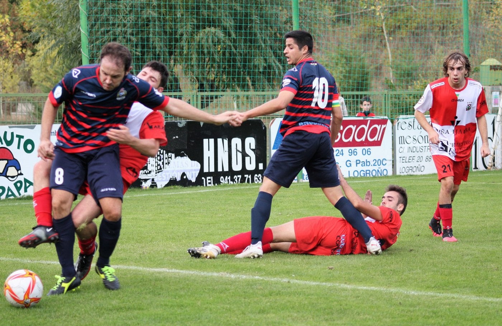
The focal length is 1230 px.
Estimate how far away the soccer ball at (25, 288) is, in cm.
843.0
